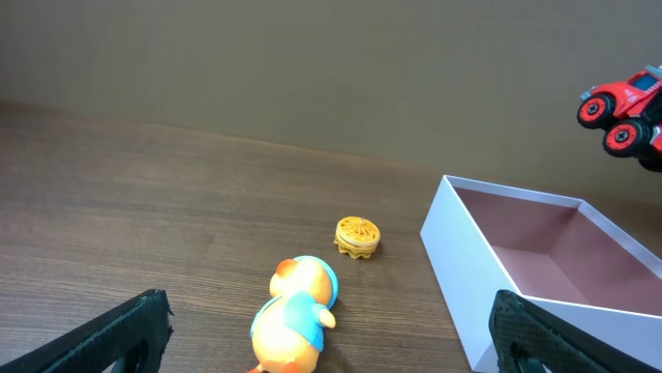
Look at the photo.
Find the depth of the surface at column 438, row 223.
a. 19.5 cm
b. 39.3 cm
b.
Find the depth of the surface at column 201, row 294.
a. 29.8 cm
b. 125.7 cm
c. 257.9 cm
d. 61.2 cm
a.
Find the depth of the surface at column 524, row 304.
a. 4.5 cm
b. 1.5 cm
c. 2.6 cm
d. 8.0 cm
d.
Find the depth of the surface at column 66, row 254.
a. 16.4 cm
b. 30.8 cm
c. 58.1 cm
b.
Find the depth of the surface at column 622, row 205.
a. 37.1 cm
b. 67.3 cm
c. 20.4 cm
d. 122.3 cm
b.
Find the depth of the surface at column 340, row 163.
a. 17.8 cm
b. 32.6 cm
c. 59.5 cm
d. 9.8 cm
c.
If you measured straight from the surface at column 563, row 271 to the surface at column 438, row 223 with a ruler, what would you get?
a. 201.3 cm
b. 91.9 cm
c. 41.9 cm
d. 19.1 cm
d.
